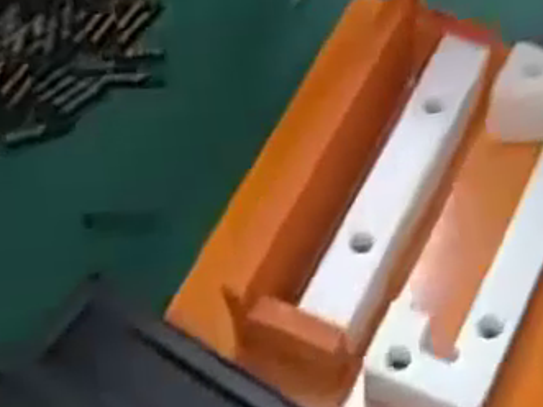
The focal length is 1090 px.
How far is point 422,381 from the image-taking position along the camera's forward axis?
13.15 inches

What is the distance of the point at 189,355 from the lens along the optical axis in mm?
361

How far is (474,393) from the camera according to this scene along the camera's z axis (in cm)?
33.0

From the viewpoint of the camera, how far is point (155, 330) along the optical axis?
1.217ft

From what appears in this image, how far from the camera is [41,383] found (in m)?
0.346

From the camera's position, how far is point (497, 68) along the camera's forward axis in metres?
0.392
